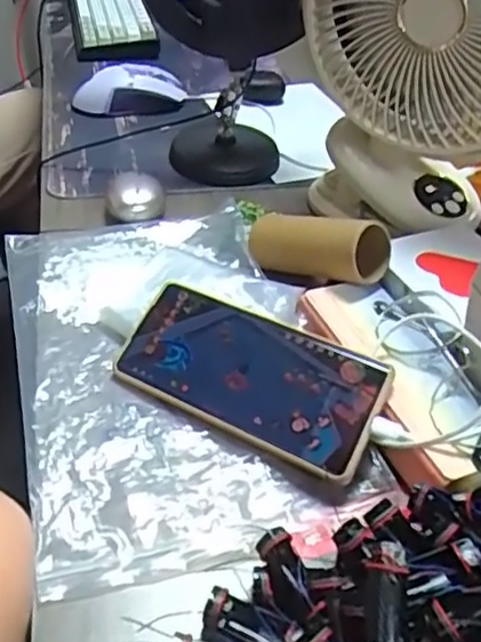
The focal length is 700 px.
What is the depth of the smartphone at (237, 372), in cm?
43.0
